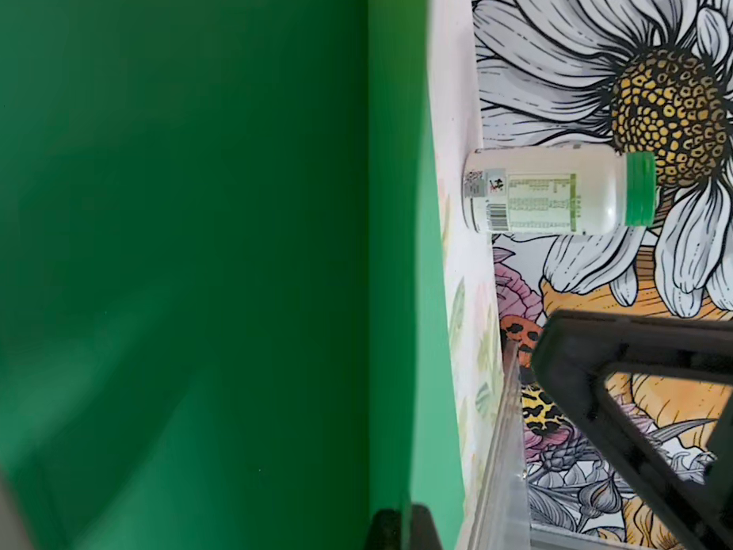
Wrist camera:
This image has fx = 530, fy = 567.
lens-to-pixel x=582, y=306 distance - 49 centimeters.
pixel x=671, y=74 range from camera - 36 centimeters.
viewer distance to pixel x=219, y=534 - 13 centimeters.
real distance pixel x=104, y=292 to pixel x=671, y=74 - 40 centimeters.
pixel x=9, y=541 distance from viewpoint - 9 centimeters.
